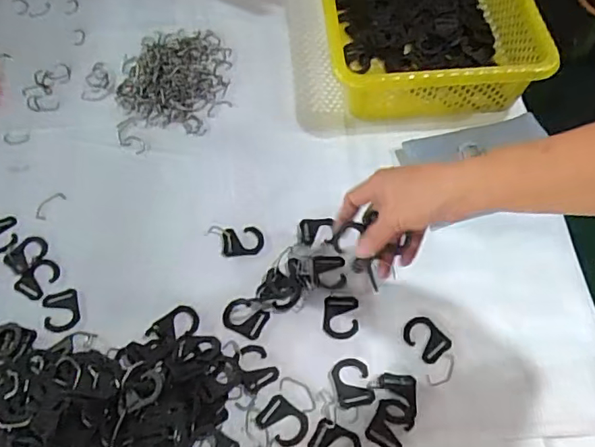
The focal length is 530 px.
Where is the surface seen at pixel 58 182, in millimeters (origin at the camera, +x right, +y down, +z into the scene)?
(-282, -48, 626)

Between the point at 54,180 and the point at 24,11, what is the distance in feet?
1.07

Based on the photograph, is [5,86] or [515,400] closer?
[515,400]

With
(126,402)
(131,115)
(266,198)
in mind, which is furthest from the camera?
(131,115)

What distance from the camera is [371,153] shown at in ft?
2.11

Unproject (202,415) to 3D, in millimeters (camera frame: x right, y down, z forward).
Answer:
(-85, 170, 470)

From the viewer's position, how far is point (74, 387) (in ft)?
1.53

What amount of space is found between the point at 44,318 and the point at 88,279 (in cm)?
5.7

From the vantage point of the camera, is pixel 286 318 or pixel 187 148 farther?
pixel 187 148

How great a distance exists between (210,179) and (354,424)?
31.1 cm

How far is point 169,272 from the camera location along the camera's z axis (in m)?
0.57

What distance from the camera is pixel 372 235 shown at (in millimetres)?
459

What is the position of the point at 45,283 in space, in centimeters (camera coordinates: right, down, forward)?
(-26.5, 6.4, 55.8)

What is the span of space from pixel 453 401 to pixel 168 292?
30.2 cm

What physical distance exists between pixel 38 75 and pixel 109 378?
448 millimetres

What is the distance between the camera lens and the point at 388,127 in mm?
661

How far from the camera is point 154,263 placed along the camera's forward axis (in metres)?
0.58

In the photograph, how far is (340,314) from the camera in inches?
21.09

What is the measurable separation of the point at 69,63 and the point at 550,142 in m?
0.63

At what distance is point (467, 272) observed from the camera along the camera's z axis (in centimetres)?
55.6

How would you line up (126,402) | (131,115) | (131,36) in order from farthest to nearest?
(131,36) > (131,115) > (126,402)

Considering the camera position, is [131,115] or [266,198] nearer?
[266,198]

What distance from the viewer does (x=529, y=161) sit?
363 mm
